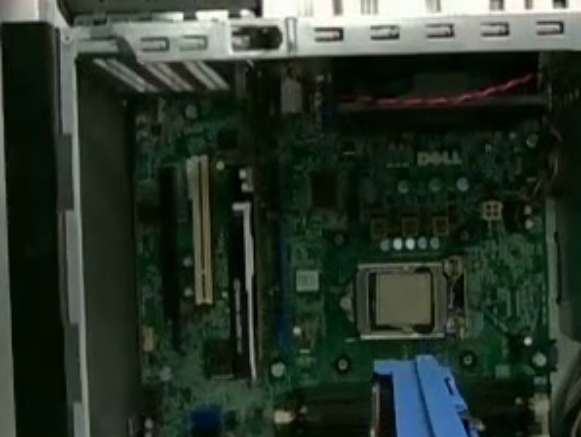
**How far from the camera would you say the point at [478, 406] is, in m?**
0.444 m.

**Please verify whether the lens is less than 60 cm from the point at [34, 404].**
Yes.

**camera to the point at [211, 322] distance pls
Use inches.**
18.2 in.

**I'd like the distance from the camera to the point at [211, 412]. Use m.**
0.459 m.

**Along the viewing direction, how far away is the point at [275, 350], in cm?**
45.7 cm.

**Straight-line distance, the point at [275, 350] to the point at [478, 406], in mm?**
124 mm.

